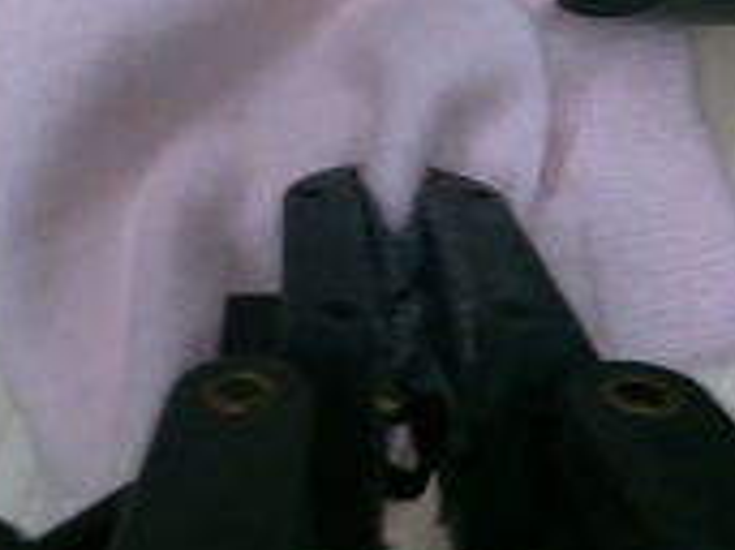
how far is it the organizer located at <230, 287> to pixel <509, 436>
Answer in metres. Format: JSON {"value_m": null}
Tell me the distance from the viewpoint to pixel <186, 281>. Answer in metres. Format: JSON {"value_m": 0.099}
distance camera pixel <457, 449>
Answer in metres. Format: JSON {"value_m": 0.074}
